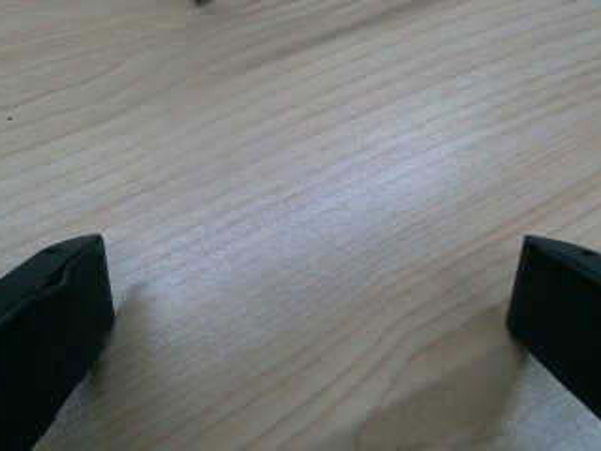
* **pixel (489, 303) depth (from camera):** 10 cm
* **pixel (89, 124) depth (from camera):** 12 cm
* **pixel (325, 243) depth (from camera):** 11 cm
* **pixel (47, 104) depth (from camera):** 12 cm
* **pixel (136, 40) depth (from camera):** 14 cm
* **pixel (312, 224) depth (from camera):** 11 cm
